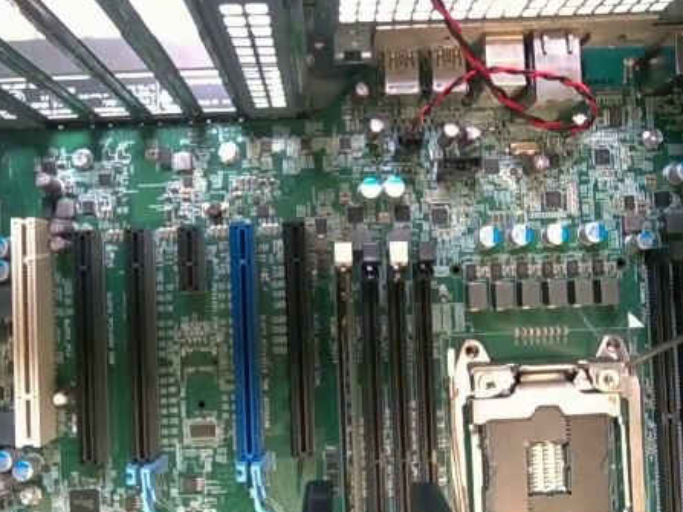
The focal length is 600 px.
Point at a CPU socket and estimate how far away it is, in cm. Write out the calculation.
Pixel: (549, 457)
Endpoints: (452, 456), (642, 447)
Size in pixels = √((642 − 452)² + (456 − 447)²) = 190 px
Real size ≈ 7.5 cm
Depth = focal length × real size / size in pixels = 600 × 7.5 / 190 = 23.7 cm
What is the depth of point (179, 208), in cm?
23.9
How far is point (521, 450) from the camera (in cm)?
23.3
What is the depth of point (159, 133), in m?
0.240
